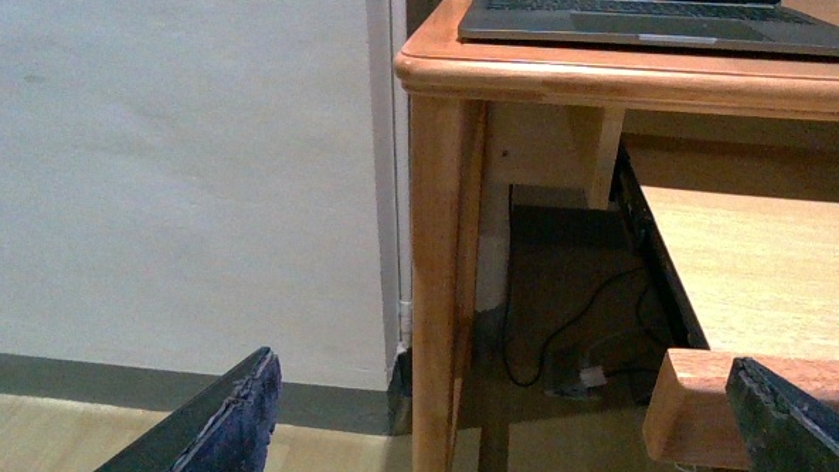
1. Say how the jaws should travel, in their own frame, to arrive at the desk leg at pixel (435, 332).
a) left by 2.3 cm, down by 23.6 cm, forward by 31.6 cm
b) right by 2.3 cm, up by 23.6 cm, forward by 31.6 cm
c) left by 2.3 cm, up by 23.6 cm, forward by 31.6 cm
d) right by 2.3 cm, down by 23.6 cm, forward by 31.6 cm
a) left by 2.3 cm, down by 23.6 cm, forward by 31.6 cm
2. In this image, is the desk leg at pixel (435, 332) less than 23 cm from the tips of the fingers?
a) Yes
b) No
b) No
